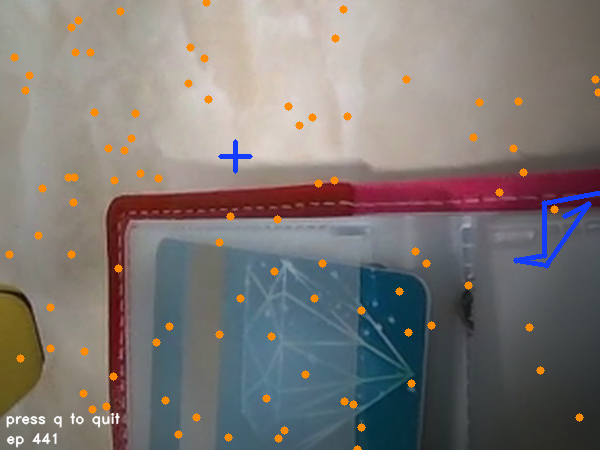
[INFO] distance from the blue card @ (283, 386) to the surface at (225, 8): 6.7 cm.
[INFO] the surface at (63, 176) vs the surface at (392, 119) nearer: The surface at (392, 119).
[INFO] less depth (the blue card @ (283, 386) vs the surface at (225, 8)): The blue card @ (283, 386).
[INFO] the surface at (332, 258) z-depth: 10.7 cm.
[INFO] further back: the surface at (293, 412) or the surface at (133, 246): The surface at (133, 246).
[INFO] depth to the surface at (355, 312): 10.2 cm.
